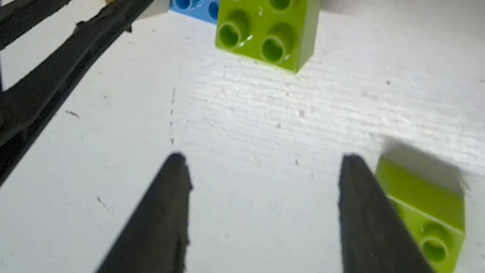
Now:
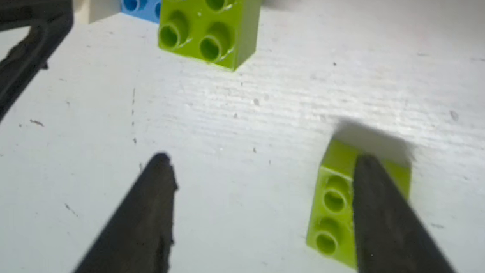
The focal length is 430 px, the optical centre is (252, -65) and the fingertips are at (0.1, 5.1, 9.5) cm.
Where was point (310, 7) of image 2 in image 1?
[365, 21]
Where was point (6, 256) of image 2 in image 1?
[34, 240]
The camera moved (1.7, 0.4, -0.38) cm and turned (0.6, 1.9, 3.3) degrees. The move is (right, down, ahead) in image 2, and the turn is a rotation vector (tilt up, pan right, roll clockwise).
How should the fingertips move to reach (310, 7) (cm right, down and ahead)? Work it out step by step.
In image 1: (365, 21)
Lens distortion: small
Without the rotation = (365, 21) rotated by (-0.6, -1.9, -3.3) degrees = (355, 19)
Disparity in x = 355 − 310 = 45 px
Pixels from centre = 355 − 252 = 103 px
Depth = (focal length × move right − pixels from centre × move ahead) / disparity = (430 × 1.7 − 103 × (-0.38)) / 45 = (731 − (-39.14)) / 45 = 770.14 / 45 = 17.1 cm
Right of the camera ≈ 2.3 cm
Down from the camera ≈ 2.7 cm
Offset = (right, down, depth) − fingertips = (2.3, 2.7, 17.1) − (0.1, 5.1, 9.5) = (2.2, -2.4, 7.6) cm
Between the fingers? no
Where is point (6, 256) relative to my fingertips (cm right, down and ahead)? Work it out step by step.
In image 1: (34, 240)
Lens distortion: small, but non-square pixels can throw off triangulation
Depth by eye ≈ 25.3 cm
Right of the camera ≈ -14.5 cm
Down from the camera ≈ 17.6 cm
Offset = (right, down, depth) − fingertips = (-14.5, 17.6, 25.3) − (0.1, 5.1, 9.5) = (-14.6, 12.5, 15.8) cm
Between the fingers? no
